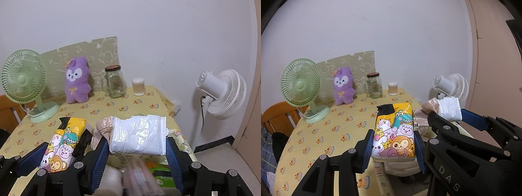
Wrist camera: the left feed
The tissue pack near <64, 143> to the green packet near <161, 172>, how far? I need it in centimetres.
~15.8 centimetres
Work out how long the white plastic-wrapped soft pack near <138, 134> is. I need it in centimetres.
It's 5.1 centimetres long.
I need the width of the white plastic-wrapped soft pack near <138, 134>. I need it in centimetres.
It's about 3.5 centimetres across.
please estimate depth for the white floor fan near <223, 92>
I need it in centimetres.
Roughly 56.6 centimetres.
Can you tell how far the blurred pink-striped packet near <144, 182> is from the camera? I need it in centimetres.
16.3 centimetres.
